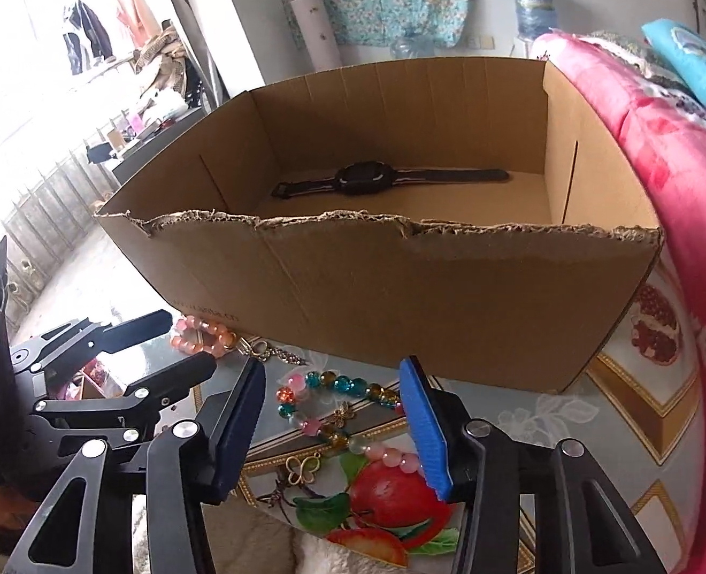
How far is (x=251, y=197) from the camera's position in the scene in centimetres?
32.3

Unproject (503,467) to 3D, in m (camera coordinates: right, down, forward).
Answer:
(0.036, 0.042, 0.063)

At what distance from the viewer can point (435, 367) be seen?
0.162 metres

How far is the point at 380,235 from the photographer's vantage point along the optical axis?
0.100m

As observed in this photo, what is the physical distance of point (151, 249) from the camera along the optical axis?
16.9cm

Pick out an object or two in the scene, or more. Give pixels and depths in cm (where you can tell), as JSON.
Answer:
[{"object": "pink blanket", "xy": [648, 159]}, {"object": "black watch", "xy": [358, 181], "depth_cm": 29.1}, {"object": "multicoloured bead bracelet", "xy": [342, 389]}, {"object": "gold butterfly charm", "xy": [300, 469], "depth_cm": 15.2}]

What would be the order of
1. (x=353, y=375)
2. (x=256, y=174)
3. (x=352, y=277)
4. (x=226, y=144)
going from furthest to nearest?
1. (x=256, y=174)
2. (x=226, y=144)
3. (x=353, y=375)
4. (x=352, y=277)

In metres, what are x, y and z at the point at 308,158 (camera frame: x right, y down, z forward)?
(-0.049, -0.146, 0.349)

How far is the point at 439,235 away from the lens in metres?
0.091

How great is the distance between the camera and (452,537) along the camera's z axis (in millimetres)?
113

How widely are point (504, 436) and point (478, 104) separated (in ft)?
0.910

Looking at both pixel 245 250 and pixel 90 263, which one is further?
pixel 90 263

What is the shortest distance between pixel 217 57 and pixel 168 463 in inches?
81.52

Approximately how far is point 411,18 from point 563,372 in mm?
2167

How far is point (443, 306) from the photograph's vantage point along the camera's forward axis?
4.64 inches

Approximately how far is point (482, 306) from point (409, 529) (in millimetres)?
108

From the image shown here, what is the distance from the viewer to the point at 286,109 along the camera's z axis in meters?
0.313

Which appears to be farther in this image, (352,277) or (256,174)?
(256,174)
